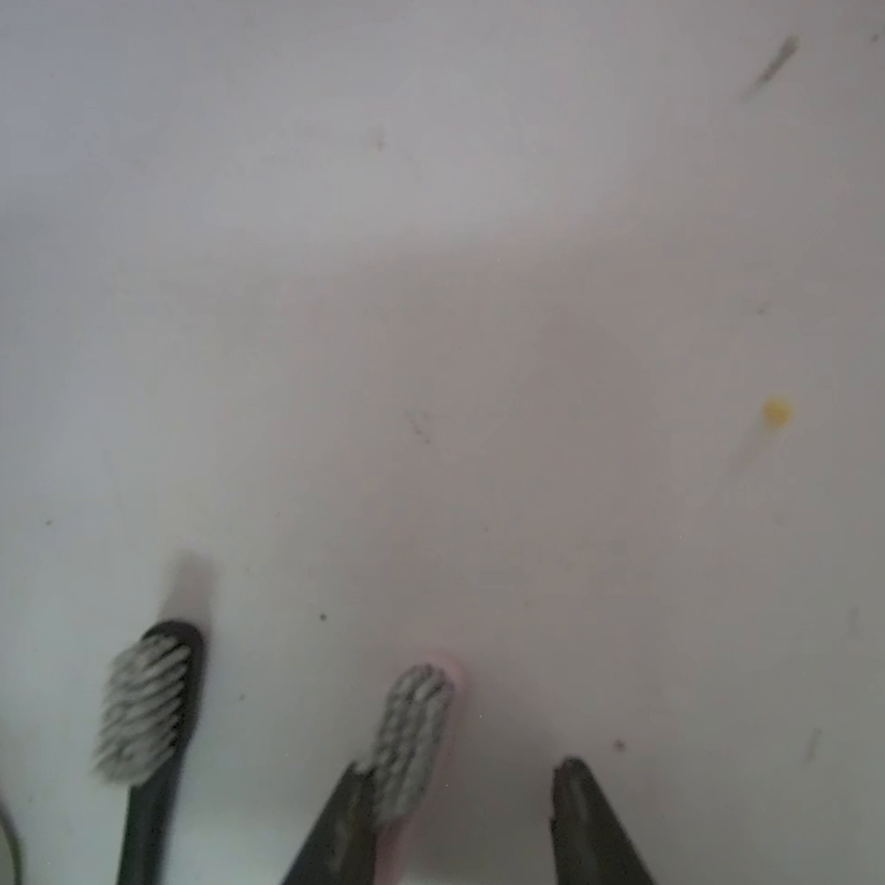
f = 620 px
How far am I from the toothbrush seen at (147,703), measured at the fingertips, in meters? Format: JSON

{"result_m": 0.057}

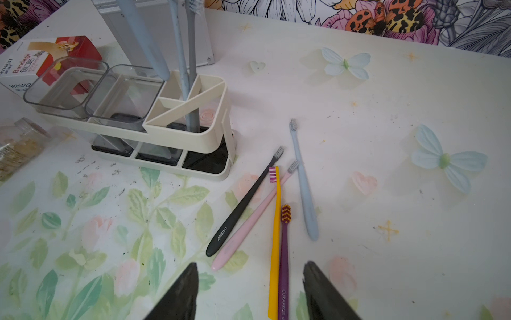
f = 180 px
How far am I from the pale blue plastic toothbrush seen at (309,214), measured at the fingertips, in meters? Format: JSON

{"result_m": 0.176}

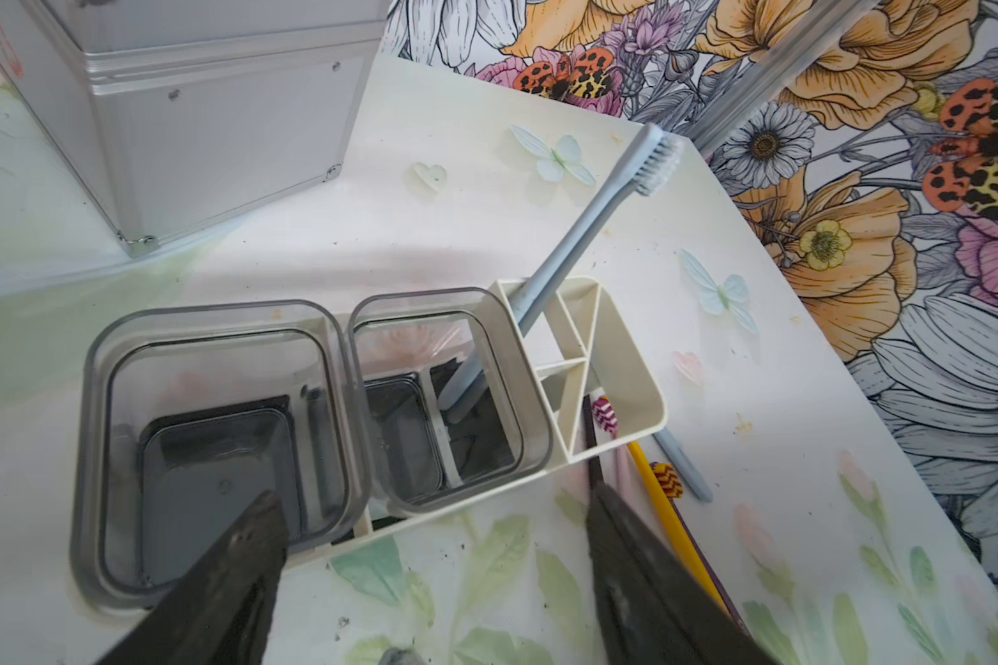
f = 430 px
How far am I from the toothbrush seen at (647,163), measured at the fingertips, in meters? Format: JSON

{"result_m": 0.142}

